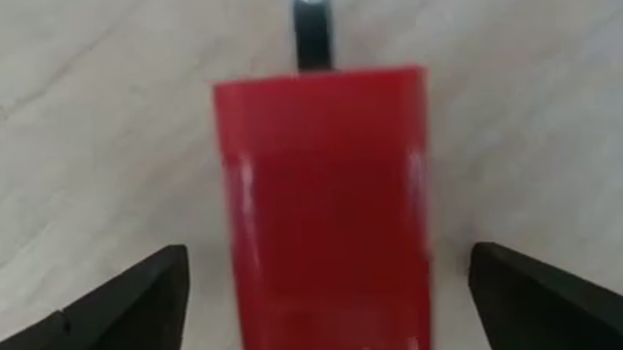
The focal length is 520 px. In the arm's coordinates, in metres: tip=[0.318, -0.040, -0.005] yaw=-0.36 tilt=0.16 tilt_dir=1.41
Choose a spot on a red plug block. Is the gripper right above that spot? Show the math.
Red plug block: pixel (322, 166)
Going straight down, the gripper lands at: (327, 260)
Offset right in the image ≈ -0.001 m
Offset up in the image ≈ 0.021 m
Image right, in the arm's axes = (cos(yaw), sin(yaw)) = (cos(-0.36), sin(-0.36)) = (0.936, -0.352)
Image up, in the arm's axes = (-sin(yaw), cos(yaw)) = (0.352, 0.936)
Move = offset right × image right + offset up × image up = -0.001 × (0.936, -0.352) + 0.021 × (0.352, 0.936) = (0.006, 0.020) m
Goal = tip + move = (0.318, -0.040) + (0.006, 0.020) = (0.324, -0.020) m
Distance to move = √(0.006² + 0.020²) = 0.021 m
Lined up (within 0.02 m)? 0.021 ≥ 0.02, so no
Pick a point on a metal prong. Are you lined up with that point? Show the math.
Metal prong: pixel (308, 13)
Going straight down, the gripper lands at: (327, 260)
Offset right in the image ≈ -0.004 m
Offset up in the image ≈ 0.051 m
Image right, in the arm's axes = (cos(yaw), sin(yaw)) = (cos(-0.36), sin(-0.36)) = (0.936, -0.352)
Image up, in the arm's axes = (-sin(yaw), cos(yaw)) = (0.352, 0.936)
Move = offset right × image right + offset up × image up = -0.004 × (0.936, -0.352) + 0.051 × (0.352, 0.936) = (0.014, 0.049) m
Goal = tip + move = (0.318, -0.040) + (0.014, 0.049) = (0.332, 0.009) m
Distance to move = √(0.014² + 0.049²) = 0.051 m
Lined up (within 0.02 m)? 0.051 ≥ 0.02, so no
